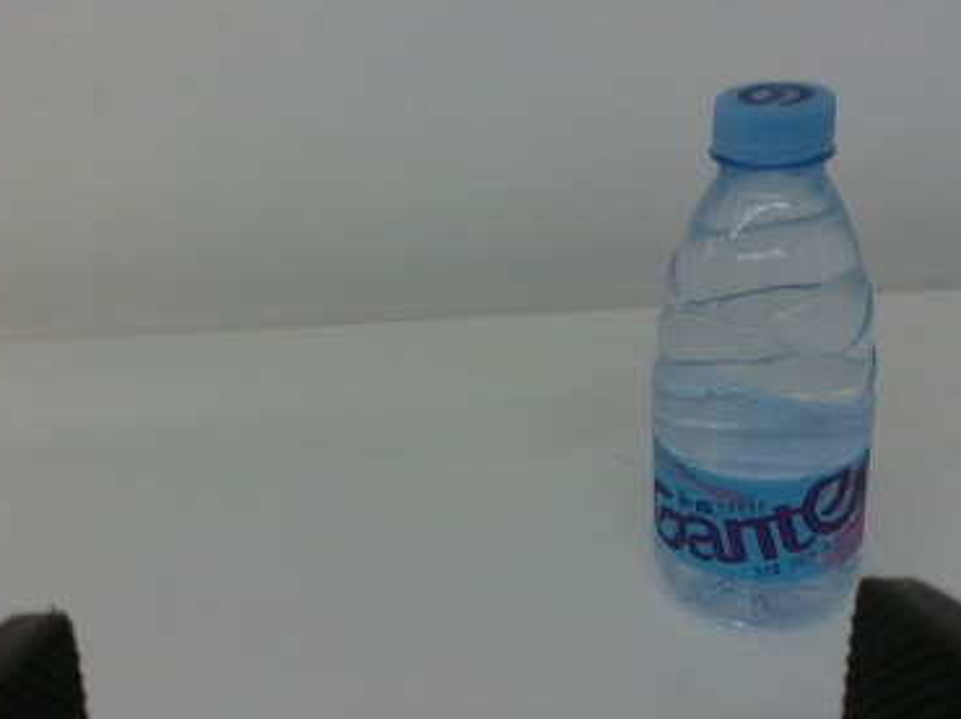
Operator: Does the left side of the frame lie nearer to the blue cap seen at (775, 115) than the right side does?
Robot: No
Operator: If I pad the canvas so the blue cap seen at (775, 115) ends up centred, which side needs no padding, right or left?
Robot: Left
